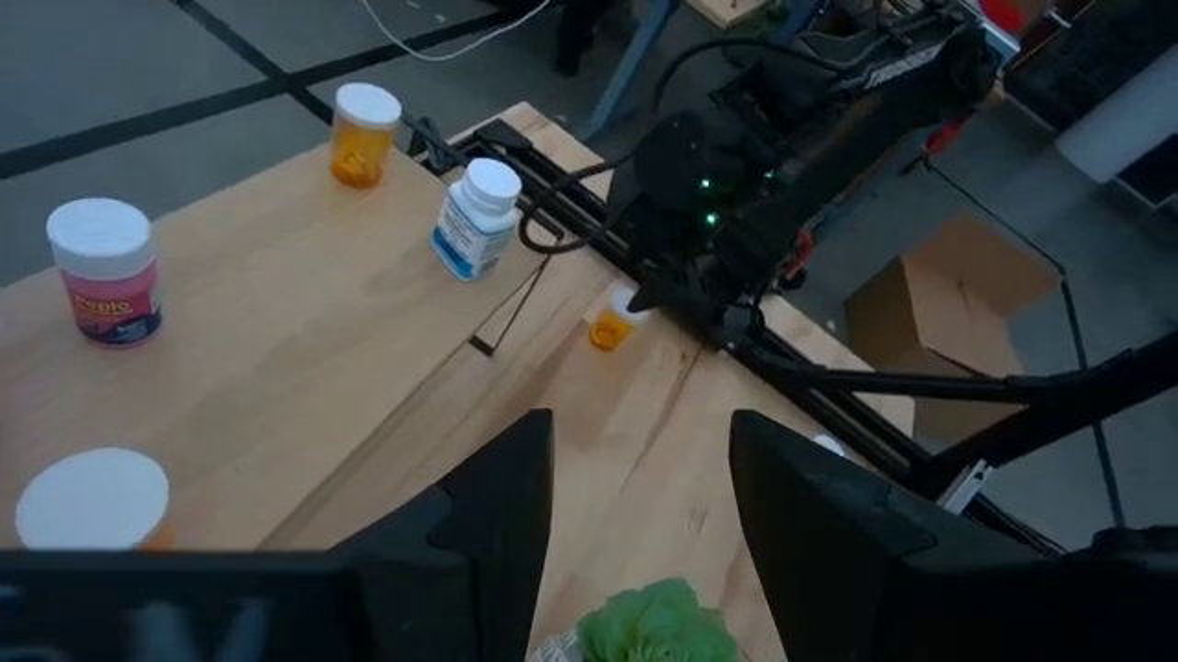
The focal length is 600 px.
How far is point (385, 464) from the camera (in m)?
0.50
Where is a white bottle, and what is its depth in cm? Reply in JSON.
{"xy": [475, 221], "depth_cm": 41.4}
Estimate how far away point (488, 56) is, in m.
2.55
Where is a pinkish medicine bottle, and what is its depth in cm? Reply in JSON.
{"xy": [96, 228], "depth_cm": 27.5}
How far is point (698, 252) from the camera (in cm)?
56.0
